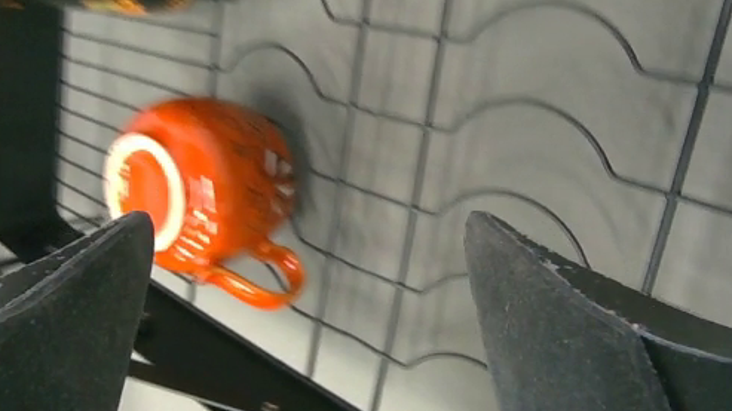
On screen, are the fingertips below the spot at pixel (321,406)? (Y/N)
N
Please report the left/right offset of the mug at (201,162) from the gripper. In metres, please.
0.046 left
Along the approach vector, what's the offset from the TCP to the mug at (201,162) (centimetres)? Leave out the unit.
6.8
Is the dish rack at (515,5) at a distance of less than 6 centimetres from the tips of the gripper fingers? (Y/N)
N
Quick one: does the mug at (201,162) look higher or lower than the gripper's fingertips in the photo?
higher
